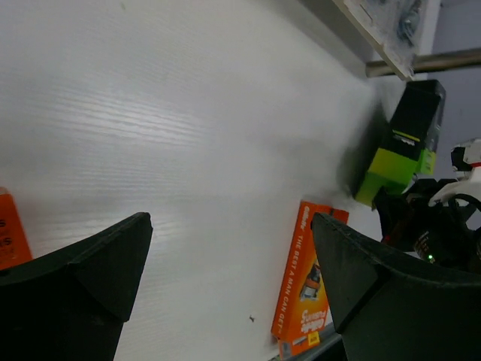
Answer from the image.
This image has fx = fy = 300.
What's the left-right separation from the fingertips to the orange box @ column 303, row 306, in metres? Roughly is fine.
Right by 0.08 metres
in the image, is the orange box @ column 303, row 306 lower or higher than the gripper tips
Lower
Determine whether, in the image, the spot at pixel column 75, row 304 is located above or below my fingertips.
Below
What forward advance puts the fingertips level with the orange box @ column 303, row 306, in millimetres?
About 33 millimetres
